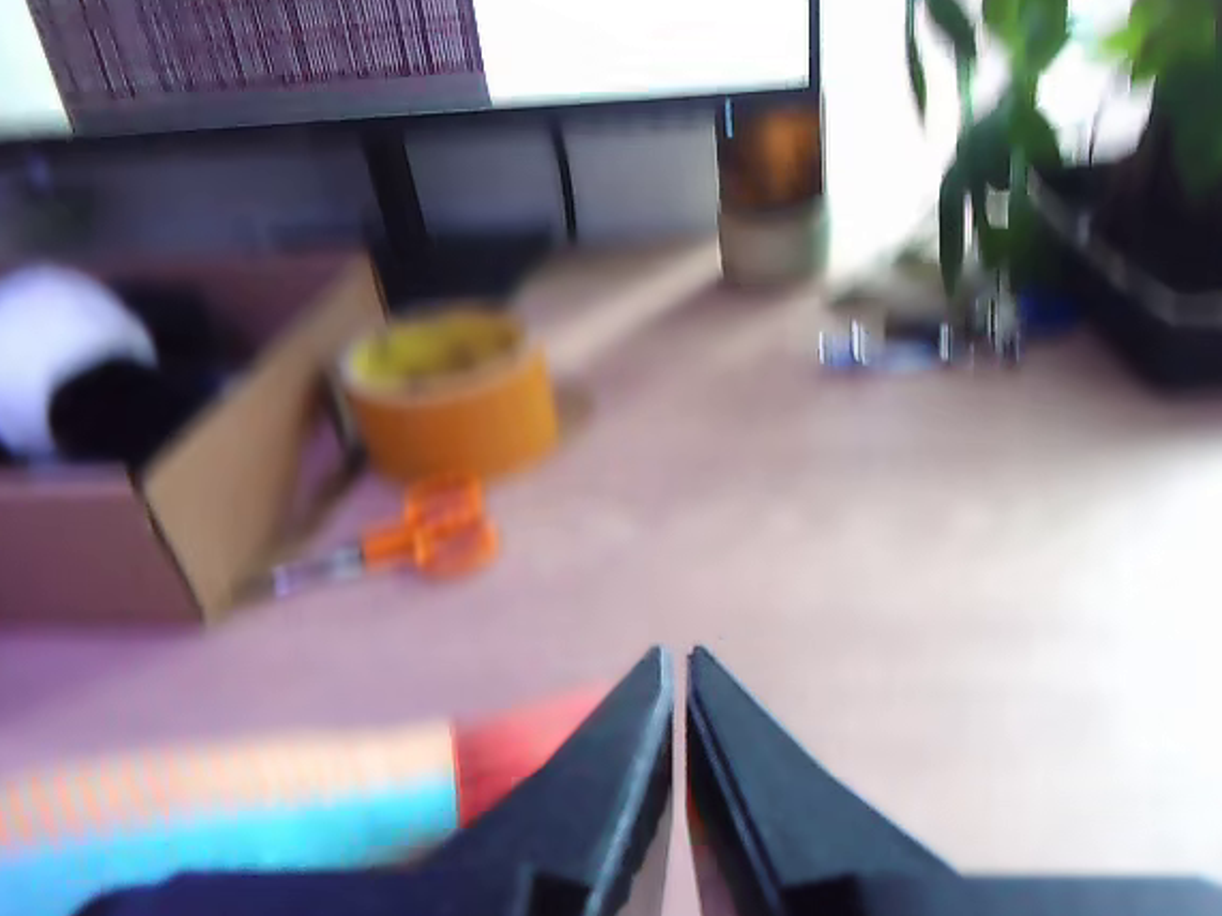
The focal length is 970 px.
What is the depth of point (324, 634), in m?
0.353
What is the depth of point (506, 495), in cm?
41.8
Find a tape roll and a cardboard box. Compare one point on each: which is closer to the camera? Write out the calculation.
Tape roll: at (446, 392), depth ≈ 39.3 cm
Cardboard box: at (71, 544), depth ≈ 33.4 cm
Depths: 33.4 < 39.3
Answer: cardboard box
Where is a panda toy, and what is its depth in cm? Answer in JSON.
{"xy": [84, 371], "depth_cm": 40.2}
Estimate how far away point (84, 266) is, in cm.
52.1
